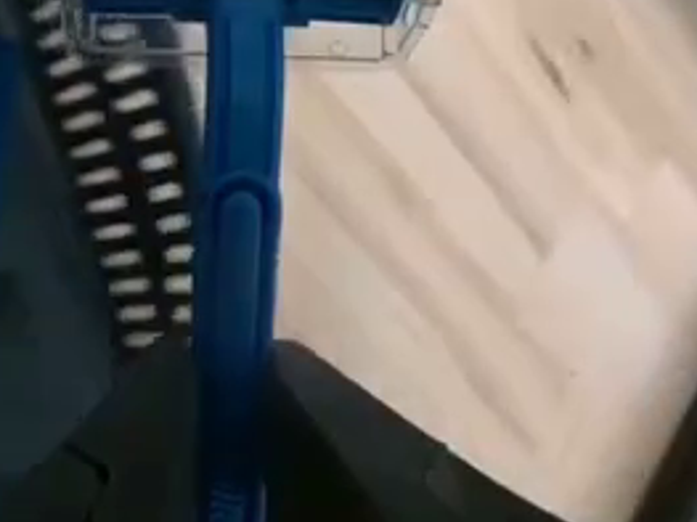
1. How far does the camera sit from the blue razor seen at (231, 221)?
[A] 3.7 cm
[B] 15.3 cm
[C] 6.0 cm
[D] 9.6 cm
D
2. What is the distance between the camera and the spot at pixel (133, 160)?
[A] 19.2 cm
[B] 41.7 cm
A
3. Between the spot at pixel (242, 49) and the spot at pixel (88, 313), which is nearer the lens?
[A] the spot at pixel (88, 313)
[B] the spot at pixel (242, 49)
B
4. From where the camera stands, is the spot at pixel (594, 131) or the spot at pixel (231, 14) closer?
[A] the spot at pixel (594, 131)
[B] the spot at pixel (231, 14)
B
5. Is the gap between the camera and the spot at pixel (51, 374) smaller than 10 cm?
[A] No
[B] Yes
A
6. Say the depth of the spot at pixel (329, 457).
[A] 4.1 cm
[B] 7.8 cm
B
